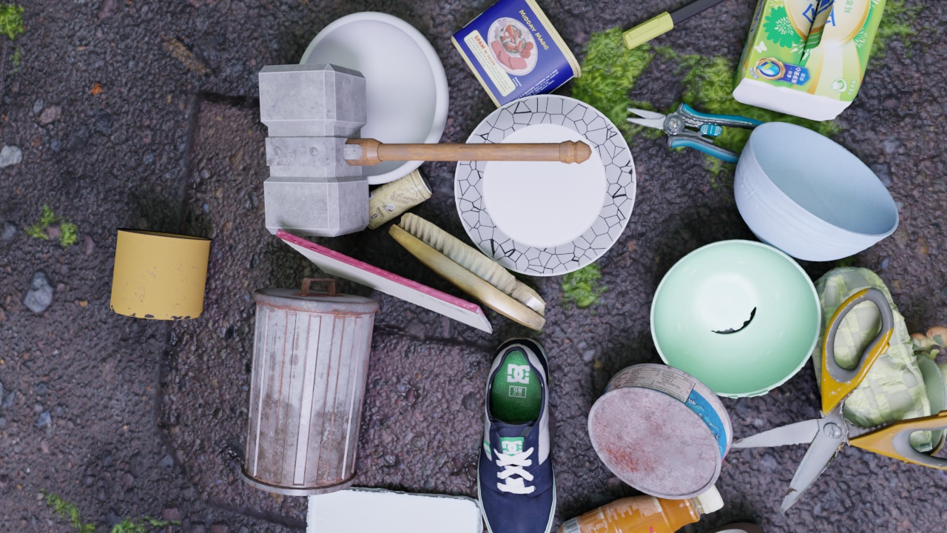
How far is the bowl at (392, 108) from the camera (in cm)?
73.8
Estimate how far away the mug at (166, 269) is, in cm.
78.1
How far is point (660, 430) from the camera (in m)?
0.642
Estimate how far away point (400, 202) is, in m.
0.736
